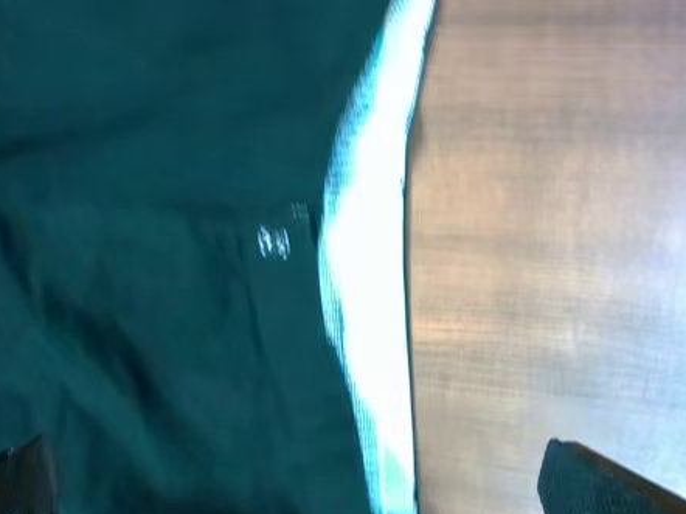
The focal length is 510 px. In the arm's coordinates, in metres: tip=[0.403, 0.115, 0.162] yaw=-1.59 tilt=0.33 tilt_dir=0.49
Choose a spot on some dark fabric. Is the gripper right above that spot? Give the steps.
Dark fabric: pixel (72, 142)
Going straight down, the gripper lands at: (367, 299)
Error right in the image ≈ -0.167 m
Error up in the image ≈ 0.084 m
Image right, in the arm's axes = (cos(yaw), sin(yaw)) = (cos(-1.59), sin(-1.59)) = (-0.019, -1.000)
Image up, in the arm's axes = (-sin(yaw), cos(yaw)) = (1.000, -0.019)
Move = error right × image right + error up × image up = -0.167 × (-0.019, -1.000) + 0.084 × (1.000, -0.019) = (0.087, 0.165) m
New position = tip + move = (0.403, 0.115) + (0.087, 0.165) = (0.490, 0.280) m
Distance to move = √(0.087² + 0.165²) = 0.187 m
Lined up (within 0.02 m)? 0.187 ≥ 0.02, so no
